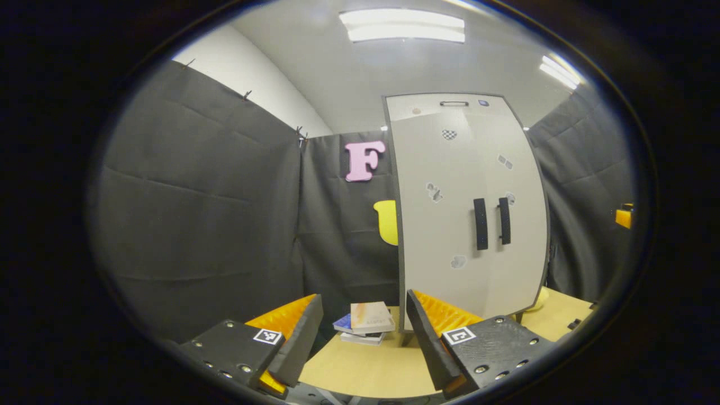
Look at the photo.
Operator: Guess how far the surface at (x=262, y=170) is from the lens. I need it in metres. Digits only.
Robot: 0.970
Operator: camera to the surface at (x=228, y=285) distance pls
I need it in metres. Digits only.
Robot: 0.601
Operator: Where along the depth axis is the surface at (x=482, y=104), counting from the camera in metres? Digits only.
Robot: 0.509
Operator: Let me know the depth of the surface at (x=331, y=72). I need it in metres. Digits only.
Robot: 1.781
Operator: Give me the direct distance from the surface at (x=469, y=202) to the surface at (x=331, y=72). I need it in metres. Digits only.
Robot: 2.517
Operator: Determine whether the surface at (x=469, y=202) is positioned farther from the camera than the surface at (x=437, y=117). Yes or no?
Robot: No.
